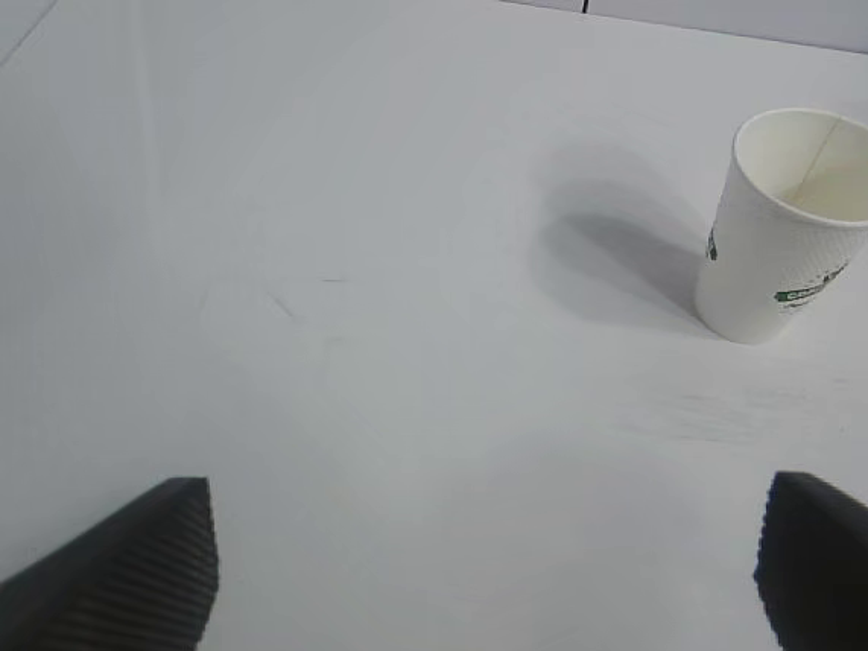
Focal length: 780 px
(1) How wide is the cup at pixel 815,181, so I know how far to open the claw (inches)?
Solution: 3.2 inches.
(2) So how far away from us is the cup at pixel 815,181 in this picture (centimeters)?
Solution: 45.1 centimeters.
